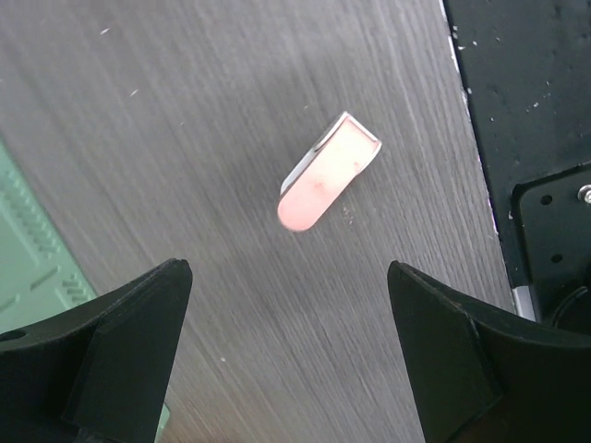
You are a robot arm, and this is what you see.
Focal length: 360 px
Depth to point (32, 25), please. approximately 203 millimeters
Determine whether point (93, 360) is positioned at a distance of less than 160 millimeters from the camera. yep
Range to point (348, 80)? approximately 198 millimeters
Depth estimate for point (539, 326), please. approximately 80 millimeters
